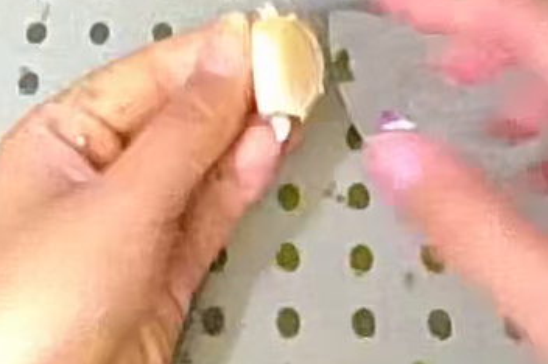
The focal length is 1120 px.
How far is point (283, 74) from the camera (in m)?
0.266
